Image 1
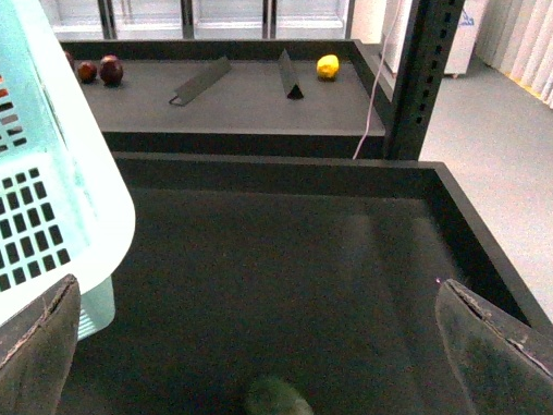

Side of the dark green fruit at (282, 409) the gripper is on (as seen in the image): left
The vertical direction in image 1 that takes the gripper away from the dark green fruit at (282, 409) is up.
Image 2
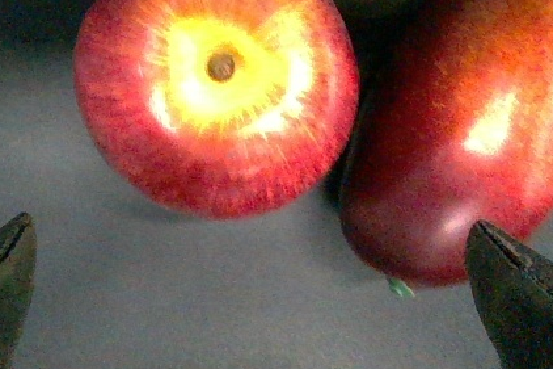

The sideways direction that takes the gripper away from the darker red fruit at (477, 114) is left.
